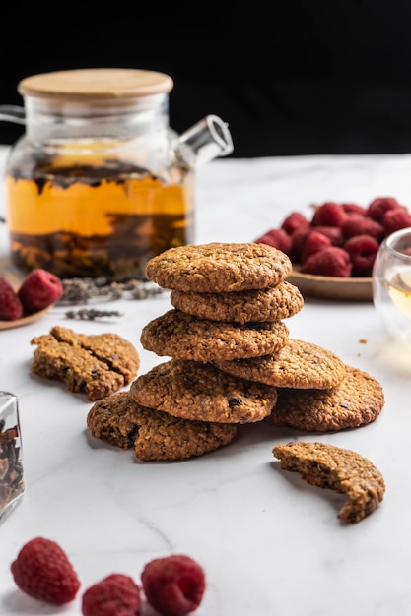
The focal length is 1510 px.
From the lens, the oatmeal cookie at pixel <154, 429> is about 69 cm away.
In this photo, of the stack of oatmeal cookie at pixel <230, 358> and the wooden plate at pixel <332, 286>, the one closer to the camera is the stack of oatmeal cookie.
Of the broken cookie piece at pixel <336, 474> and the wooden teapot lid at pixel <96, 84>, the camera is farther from the wooden teapot lid.
